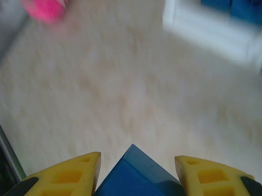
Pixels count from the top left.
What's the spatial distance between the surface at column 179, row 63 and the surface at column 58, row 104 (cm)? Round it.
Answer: 22cm.
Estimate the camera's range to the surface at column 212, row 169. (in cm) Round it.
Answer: 7cm.
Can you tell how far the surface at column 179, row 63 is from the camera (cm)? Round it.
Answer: 22cm.
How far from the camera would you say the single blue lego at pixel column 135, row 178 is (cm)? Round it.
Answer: 7cm.
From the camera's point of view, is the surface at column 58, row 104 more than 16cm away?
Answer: Yes.
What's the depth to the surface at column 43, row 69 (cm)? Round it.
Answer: 33cm.
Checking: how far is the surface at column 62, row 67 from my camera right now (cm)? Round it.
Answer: 31cm.
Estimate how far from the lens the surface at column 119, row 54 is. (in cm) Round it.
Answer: 26cm.
